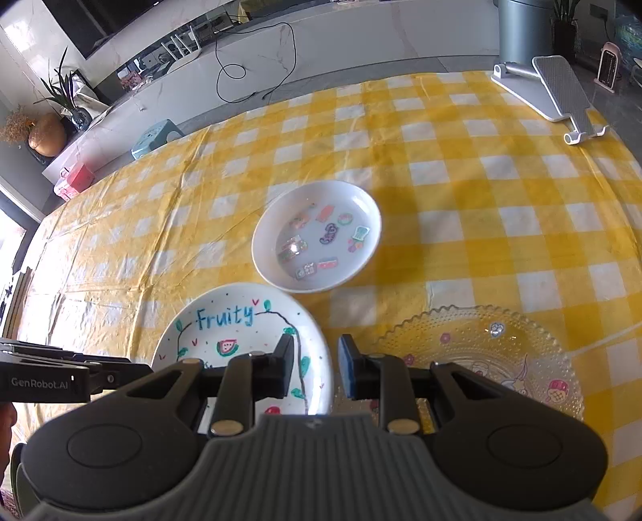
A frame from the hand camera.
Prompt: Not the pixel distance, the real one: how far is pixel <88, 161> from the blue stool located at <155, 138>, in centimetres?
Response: 100.6 cm.

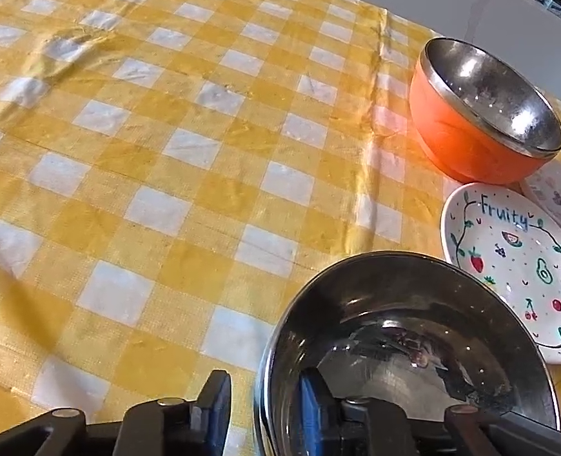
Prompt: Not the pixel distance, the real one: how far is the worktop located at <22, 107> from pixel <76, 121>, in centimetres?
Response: 4.0 cm.

